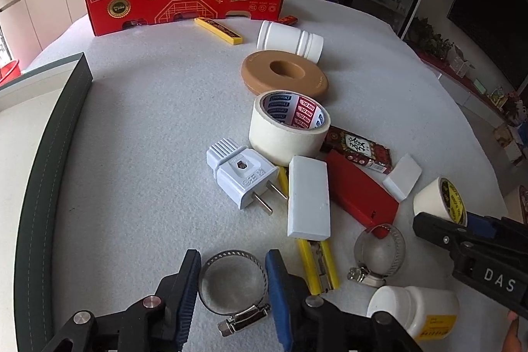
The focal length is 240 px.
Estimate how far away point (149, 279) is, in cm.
11.9
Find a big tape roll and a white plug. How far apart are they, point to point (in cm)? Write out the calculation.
Big tape roll: pixel (288, 127), depth ≈ 12.9 cm
White plug: pixel (238, 174), depth ≈ 13.4 cm
Gap in the image plane ≈ 3.9 cm
Depth gap = 13.4 − 12.9 = 0.5 cm
Total distance = √(gap in the image plane² + depth gap²) = √(3.9² + 0.5²) = 3.9 cm
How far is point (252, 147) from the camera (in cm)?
16.6
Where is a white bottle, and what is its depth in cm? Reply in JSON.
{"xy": [415, 309], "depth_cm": 8.9}
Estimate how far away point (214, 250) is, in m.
0.130
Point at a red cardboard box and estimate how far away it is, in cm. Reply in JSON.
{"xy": [184, 0], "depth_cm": 23.9}
